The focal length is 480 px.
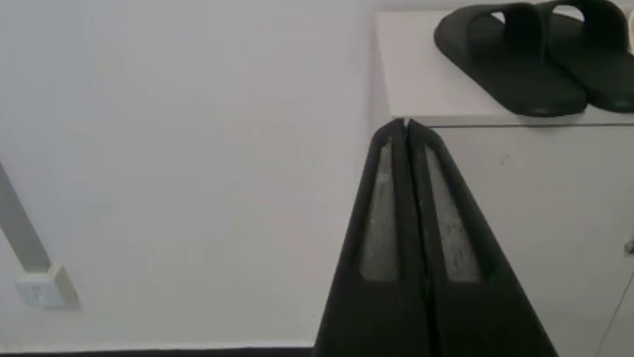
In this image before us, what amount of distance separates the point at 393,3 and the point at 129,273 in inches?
26.11

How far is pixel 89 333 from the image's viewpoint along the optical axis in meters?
1.005

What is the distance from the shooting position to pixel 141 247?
859 mm

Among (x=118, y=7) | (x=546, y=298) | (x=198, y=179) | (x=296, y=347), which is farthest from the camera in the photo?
(x=296, y=347)

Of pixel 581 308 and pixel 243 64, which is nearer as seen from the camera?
pixel 581 308

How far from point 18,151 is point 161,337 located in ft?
1.519

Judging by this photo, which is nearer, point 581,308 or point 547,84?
point 547,84

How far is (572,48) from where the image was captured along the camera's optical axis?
425 mm

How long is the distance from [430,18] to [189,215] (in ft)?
1.643

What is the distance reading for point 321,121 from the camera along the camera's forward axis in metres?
0.699

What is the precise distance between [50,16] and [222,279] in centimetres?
50.7

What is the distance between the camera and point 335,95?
67.5 centimetres

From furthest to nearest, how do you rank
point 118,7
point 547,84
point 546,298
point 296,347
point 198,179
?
point 296,347 → point 198,179 → point 118,7 → point 546,298 → point 547,84

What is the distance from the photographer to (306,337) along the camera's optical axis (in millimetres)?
966

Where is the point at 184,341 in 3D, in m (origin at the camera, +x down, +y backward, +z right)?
(0.335, -1.016, -0.269)

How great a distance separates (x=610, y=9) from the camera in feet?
1.388

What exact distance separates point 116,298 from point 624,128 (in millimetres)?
895

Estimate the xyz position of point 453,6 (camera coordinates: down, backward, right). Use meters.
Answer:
(-0.229, -0.602, 0.180)

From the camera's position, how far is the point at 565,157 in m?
0.379

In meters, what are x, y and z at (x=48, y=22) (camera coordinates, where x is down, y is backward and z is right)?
(-0.204, -0.638, -0.347)

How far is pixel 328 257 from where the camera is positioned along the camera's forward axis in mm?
836

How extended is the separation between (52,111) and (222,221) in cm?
29.7

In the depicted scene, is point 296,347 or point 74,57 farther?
point 296,347
